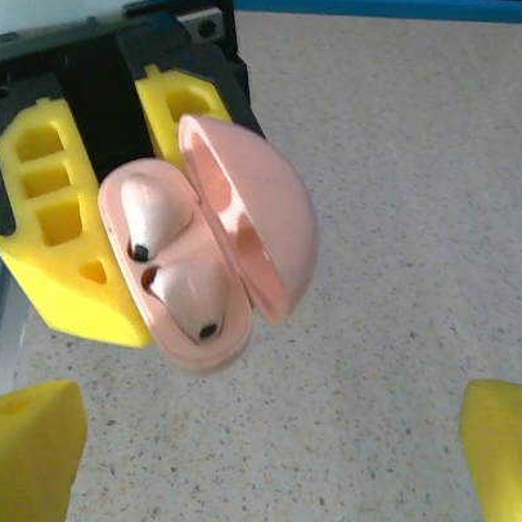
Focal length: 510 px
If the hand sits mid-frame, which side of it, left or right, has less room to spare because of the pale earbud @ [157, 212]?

Left

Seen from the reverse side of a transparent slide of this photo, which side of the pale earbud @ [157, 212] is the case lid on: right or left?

Left

